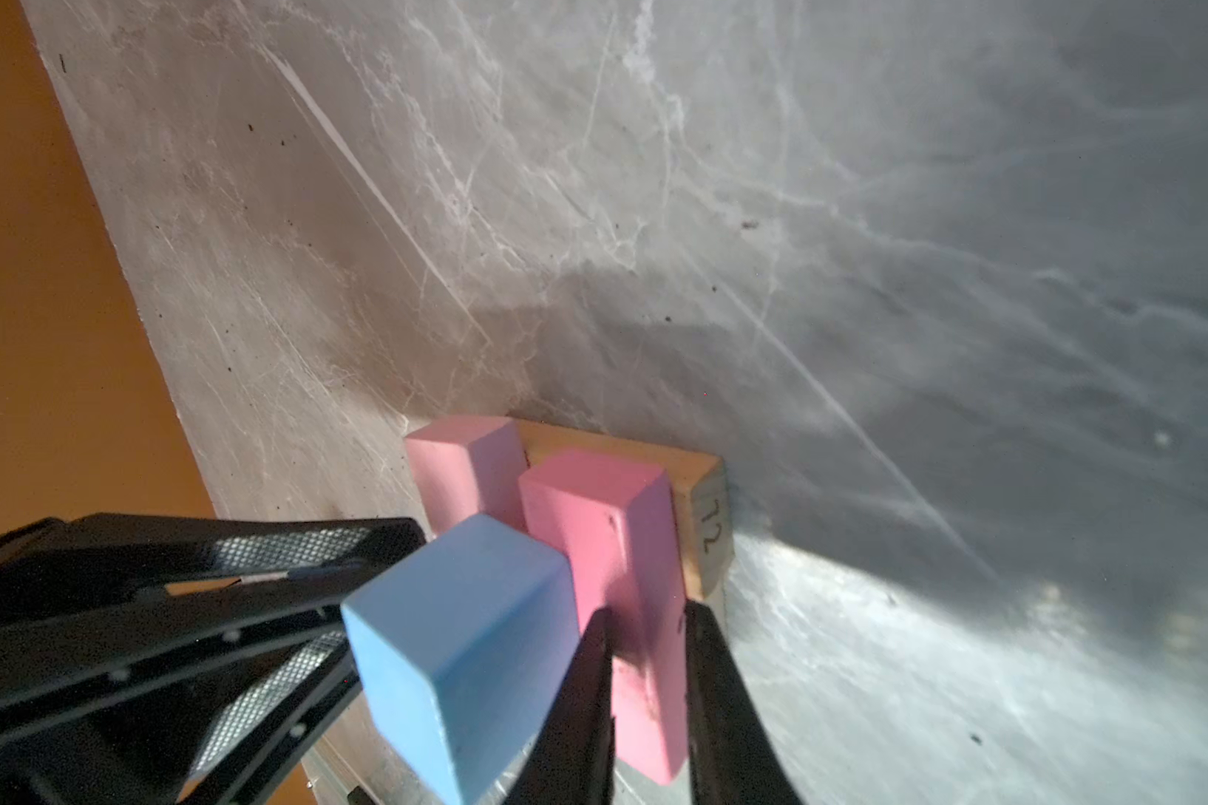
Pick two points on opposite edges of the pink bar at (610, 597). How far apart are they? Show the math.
Physical size: about 6.2 cm
Endpoints: (589, 452), (635, 767)
Size in pixels = sqrt((635 - 589)^2 + (767 - 452)^2) = 318 px
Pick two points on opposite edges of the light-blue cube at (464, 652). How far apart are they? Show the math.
Physical size: about 4.5 cm
Endpoints: (378, 729), (567, 561)
Size in pixels = sqrt((567 - 378)^2 + (729 - 561)^2) = 253 px
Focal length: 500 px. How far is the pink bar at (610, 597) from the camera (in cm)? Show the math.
Depth = focal length * physical size / size in pixels = 500 * 6.2 / 318 = 9.7 cm
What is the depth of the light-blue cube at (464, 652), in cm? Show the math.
Depth = focal length * physical size / size in pixels = 500 * 4.5 / 253 = 8.9 cm
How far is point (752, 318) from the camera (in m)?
0.094
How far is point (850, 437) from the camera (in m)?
0.089
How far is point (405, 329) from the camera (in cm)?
17.1
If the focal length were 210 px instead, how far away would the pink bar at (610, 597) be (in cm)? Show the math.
Depth = focal length * physical size / size in pixels = 210 * 6.2 / 318 = 4.1 cm
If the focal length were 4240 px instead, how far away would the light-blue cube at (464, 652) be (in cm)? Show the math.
Depth = focal length * physical size / size in pixels = 4240 * 4.5 / 253 = 75.4 cm
